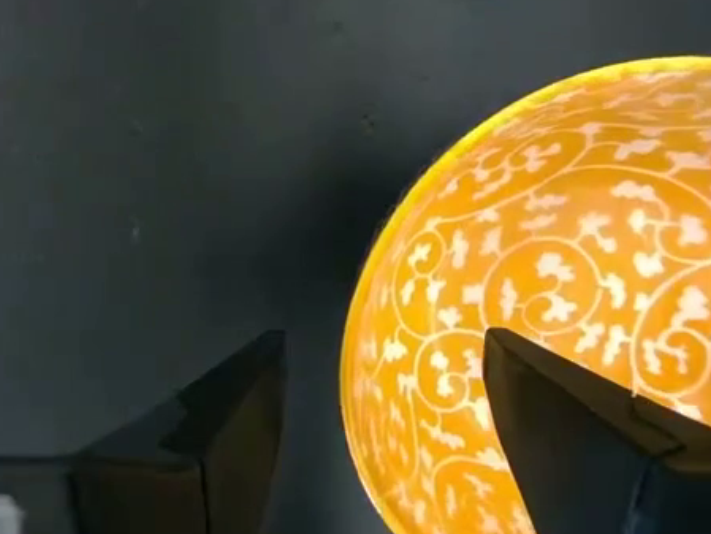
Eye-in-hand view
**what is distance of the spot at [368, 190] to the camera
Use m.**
Close to 0.156 m.

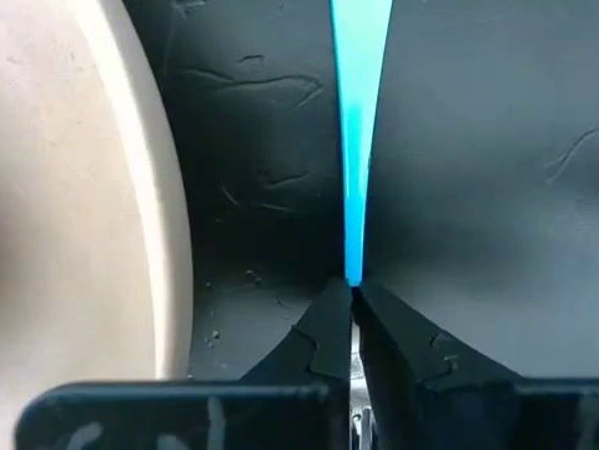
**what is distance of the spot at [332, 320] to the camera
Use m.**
Close to 0.078 m.

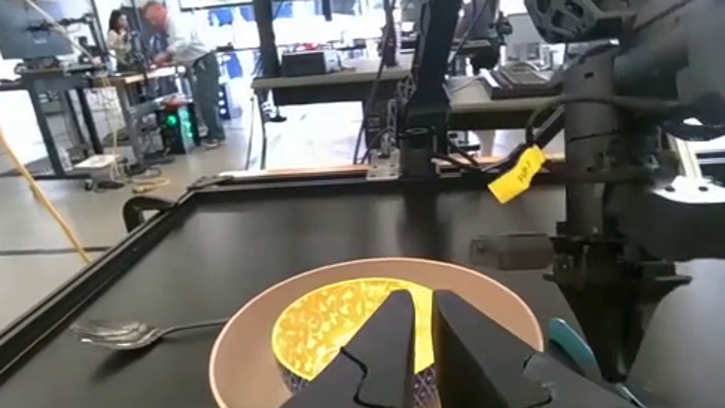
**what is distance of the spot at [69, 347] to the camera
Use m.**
Close to 0.431 m.

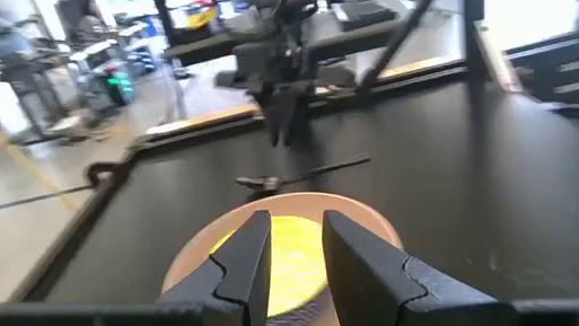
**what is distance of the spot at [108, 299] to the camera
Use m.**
Close to 0.415 m.

